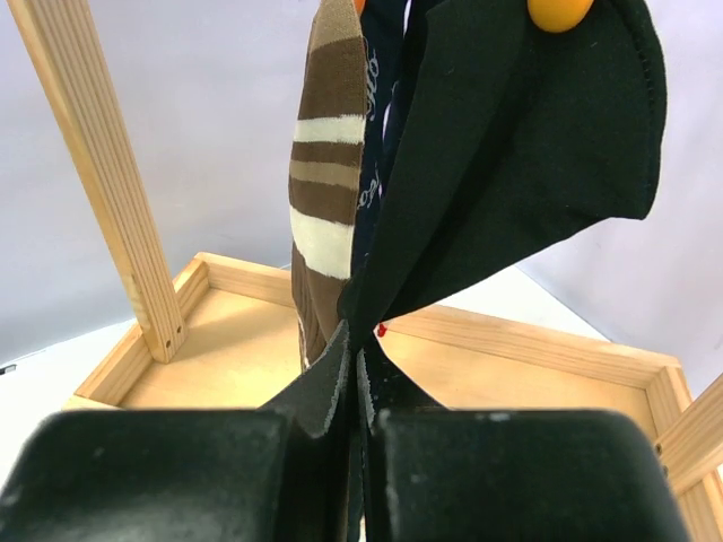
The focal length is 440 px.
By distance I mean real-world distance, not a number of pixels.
line length the spot at pixel 62,180 to the spot at pixel 485,361 = 50 centimetres
estimated 3D distance, the spot at pixel 81,363 to the spot at pixel 320,199 = 45 centimetres
the spot at pixel 336,358 depth (from camera) = 11 centimetres
depth of the spot at pixel 105,317 = 57 centimetres
